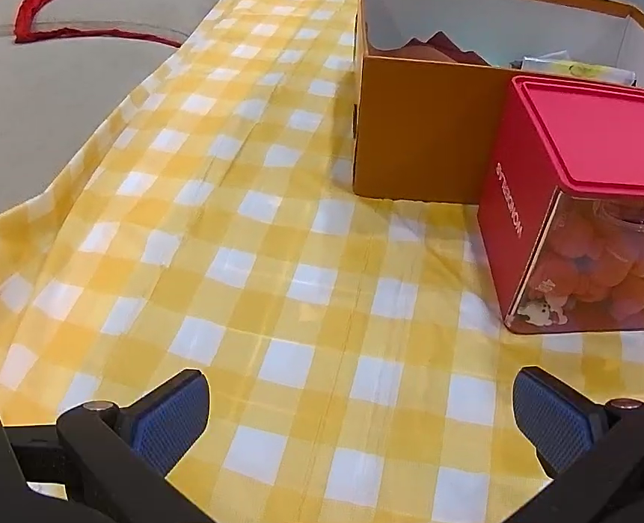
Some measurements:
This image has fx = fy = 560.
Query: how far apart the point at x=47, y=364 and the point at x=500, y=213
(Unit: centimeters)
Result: 30 cm
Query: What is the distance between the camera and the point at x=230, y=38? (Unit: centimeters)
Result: 62 cm
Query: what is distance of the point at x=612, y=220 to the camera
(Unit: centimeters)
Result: 27 cm
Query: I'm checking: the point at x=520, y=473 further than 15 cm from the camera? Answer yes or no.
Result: Yes
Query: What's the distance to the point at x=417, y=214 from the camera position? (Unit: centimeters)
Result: 41 cm
